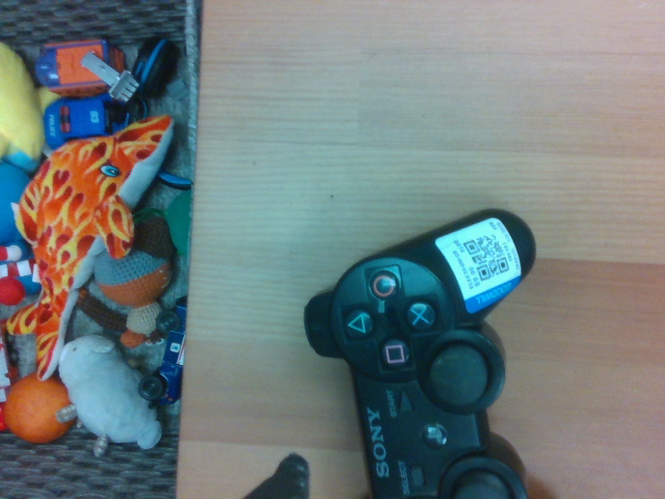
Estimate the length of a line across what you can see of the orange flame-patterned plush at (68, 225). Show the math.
Real size: about 12.0 cm
Edge pixels: (22, 196), (120, 257)
Size in pixels = sqrt((120 - 22)^2 + (257 - 196)^2) = 115 px
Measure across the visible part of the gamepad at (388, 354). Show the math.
Real size: about 6.4 cm
Edge pixels: (319, 354), (503, 354)
Size in pixels = 503 - 319 = 184 px
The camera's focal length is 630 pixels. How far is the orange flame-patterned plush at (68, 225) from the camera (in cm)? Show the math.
Distance from the camera = focal length * real size / size in pixels = 630 * 12.0 / 115 = 65.7 cm
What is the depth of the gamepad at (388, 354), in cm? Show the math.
Distance from the camera = focal length * real size / size in pixels = 630 * 6.4 / 184 = 21.9 cm
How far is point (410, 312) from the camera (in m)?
0.214
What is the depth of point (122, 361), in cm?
68.7
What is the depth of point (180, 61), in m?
0.683
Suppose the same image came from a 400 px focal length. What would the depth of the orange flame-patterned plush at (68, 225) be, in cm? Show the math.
Distance from the camera = focal length * real size / size in pixels = 400 * 12.0 / 115 = 41.7 cm
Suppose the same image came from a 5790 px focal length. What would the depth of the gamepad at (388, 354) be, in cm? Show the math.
Distance from the camera = focal length * real size / size in pixels = 5790 * 6.4 / 184 = 201.4 cm
